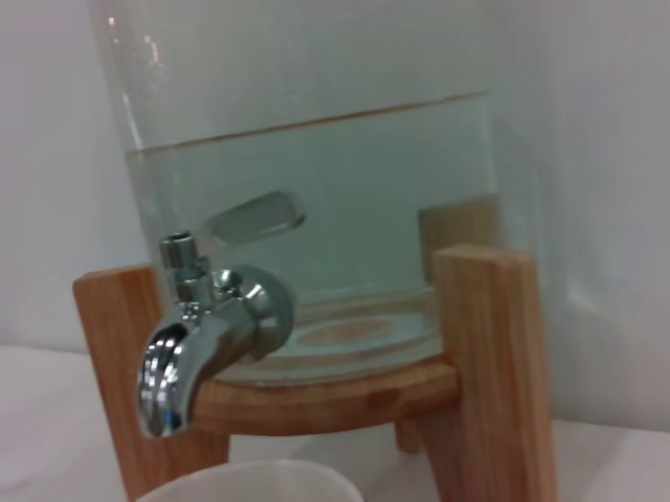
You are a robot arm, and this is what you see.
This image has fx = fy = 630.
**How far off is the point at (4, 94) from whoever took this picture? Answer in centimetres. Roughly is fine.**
About 60 centimetres.

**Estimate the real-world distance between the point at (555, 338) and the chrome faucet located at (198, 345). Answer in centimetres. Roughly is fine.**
About 25 centimetres, straight-line.

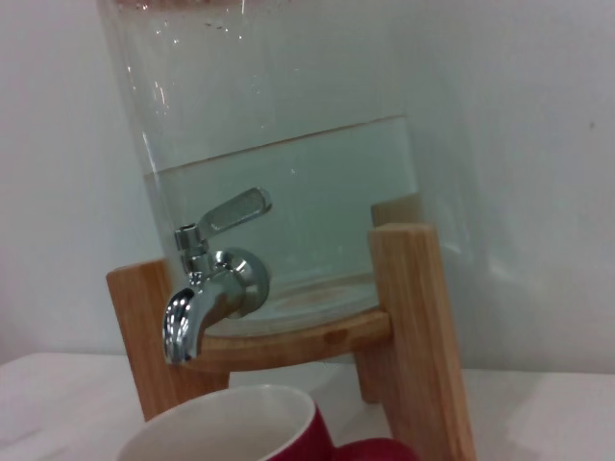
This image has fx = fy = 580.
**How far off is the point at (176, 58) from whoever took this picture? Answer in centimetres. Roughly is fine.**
About 28 centimetres.

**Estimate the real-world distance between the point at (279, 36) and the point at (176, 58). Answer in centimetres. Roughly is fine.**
About 5 centimetres, straight-line.

